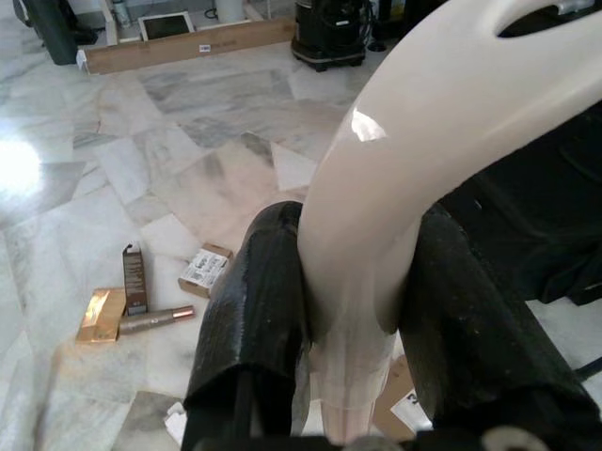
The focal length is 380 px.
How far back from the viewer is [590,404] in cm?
8.0

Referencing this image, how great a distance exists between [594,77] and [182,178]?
1.227 meters

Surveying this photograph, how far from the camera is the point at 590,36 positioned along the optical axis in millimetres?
71

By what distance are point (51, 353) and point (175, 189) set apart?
21.65 inches

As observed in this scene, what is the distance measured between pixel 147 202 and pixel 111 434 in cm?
63.5

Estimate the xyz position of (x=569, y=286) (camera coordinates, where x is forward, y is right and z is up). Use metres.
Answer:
(0.858, 0.615, -0.153)

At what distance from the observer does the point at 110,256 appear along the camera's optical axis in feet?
3.303

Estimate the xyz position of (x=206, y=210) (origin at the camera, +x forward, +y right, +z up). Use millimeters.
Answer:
(1115, -278, 25)

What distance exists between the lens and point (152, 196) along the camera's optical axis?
1161mm

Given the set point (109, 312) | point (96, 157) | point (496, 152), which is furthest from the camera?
point (96, 157)

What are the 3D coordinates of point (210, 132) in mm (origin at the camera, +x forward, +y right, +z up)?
(1385, -332, 318)

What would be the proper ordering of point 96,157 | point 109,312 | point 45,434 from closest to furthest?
1. point 45,434
2. point 109,312
3. point 96,157

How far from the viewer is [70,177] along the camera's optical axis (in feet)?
4.039

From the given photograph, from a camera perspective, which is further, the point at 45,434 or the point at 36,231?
the point at 36,231

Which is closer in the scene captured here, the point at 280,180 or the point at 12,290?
the point at 12,290

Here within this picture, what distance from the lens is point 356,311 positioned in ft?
0.234

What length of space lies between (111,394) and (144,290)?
0.736 ft

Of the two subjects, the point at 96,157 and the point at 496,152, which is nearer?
the point at 496,152

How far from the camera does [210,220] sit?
3.569 ft

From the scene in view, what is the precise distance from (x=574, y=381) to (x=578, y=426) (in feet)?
0.036

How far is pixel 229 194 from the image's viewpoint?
1.160 meters

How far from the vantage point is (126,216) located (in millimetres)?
1105

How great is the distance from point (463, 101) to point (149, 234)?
1.076m
